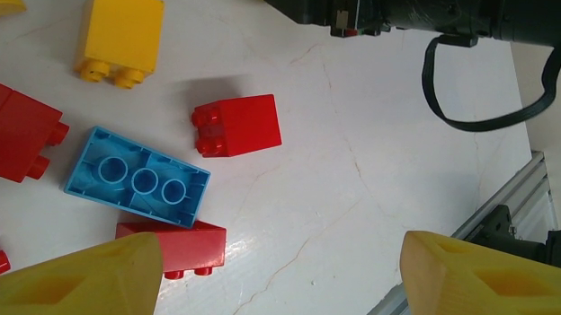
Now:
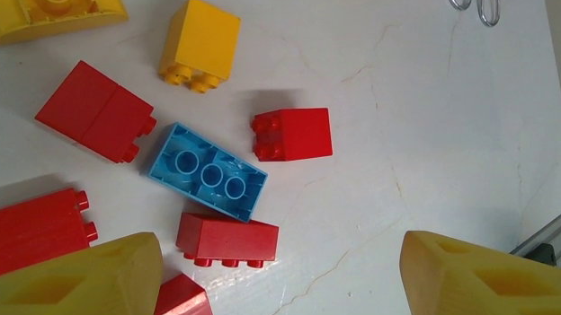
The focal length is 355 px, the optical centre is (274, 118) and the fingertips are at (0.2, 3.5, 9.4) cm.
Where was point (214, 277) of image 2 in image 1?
[162, 289]
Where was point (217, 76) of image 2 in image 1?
[140, 70]
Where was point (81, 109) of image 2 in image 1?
out of view
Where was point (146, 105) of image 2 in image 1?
[53, 110]
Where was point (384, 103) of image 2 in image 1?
[337, 82]
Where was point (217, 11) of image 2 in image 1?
out of view
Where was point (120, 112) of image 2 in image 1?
[17, 122]
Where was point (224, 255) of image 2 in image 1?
[164, 268]
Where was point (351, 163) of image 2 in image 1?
[306, 148]
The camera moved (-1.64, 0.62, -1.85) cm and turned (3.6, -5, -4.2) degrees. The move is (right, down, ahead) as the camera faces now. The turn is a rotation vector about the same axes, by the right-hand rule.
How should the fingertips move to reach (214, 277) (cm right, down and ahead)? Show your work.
Same point in image 1: (162, 289)
Lens distortion: small
Corrected for the turn = (162, 289) rotated by (-3.6, 5, 4.2) degrees = (179, 305)
Disparity in x = 179 - 214 = -35 px
Pixels from centre = 179 - 274 = -95 px
Depth = (focal length * move right - pixels from centre * move ahead) / disparity = (355 * (-1.64) - (-95) * (-1.85)) / (-35) = (-582.2 - 175.75) / (-35) = -757.95 / (-35) = 21.7 cm
Right of the camera = (x - centre x) * depth / focal length = (214 - 274) * 21.7 / 355 = -3.7 cm
Down from the camera = (y - centre y) * depth / focal length = (277 - 118) * 21.7 / 355 = 9.7 cm
From the fingertips = (right, down, depth) - fingertips = (-3.7, 9.7, 21.7) - (0.2, 3.5, 9.4) = (-3.9, 6.2, 12.3) cm
Is that point where the fingertips would close? no
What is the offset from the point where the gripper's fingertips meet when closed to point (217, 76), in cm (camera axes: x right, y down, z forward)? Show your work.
Same point in image 1: (140, 70)
Lens distortion: small
Corrected for the turn = (140, 70) rotated by (-3.6, 5, 4.2) degrees = (178, 85)
Disparity in x = 178 - 217 = -39 px
Pixels from centre = 178 - 274 = -96 px
Depth = (focal length * move right - pixels from centre * move ahead) / disparity = (355 * (-1.64) - (-96) * (-1.85)) / (-39) = (-582.2 - 177.6) / (-39) = -759.8 / (-39) = 19.5 cm
Right of the camera = (x - centre x) * depth / focal length = (217 - 274) * 19.5 / 355 = -3.1 cm
Down from the camera = (y - centre y) * depth / focal length = (76 - 118) * 19.5 / 355 = -2.3 cm
From the fingertips = (right, down, depth) - fingertips = (-3.1, -2.3, 19.5) - (0.2, 3.5, 9.4) = (-3.3, -5.8, 10.1) cm
Is that point where the fingertips would close? no
